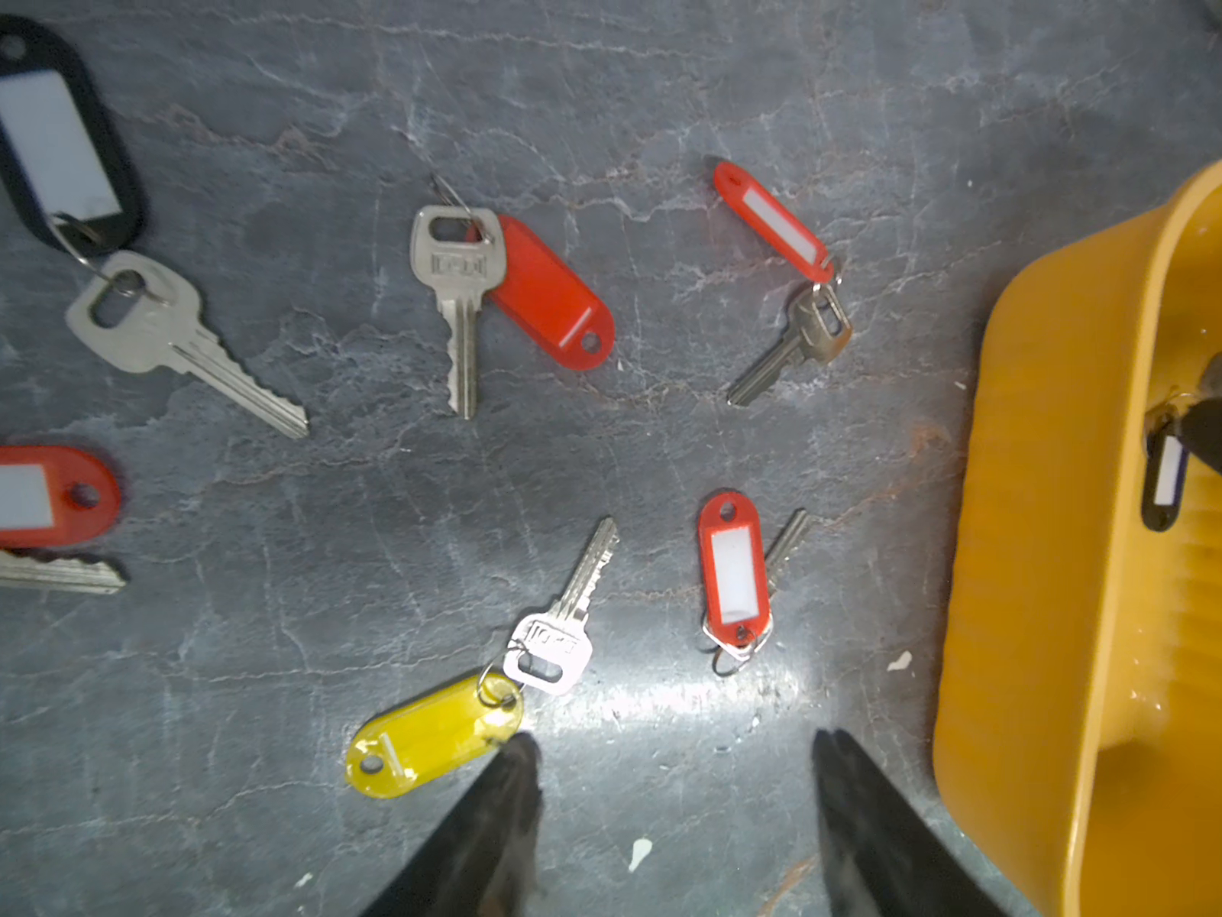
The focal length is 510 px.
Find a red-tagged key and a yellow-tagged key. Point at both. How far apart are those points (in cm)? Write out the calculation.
Red-tagged key: pixel (739, 189), depth ≈ 15.9 cm
Yellow-tagged key: pixel (444, 730), depth ≈ 15.0 cm
Offset across the image ≈ 17.6 cm
Depth offset = 15.9 − 15.0 = 0.9 cm
Straight-line distance = √(offset across the image² + depth offset²) = √(17.6² + 0.9²) = 17.6 cm
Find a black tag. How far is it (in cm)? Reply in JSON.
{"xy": [82, 147], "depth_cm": 11.7}
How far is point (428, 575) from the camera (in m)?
0.147
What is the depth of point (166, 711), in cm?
13.1
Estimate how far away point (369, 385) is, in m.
0.140
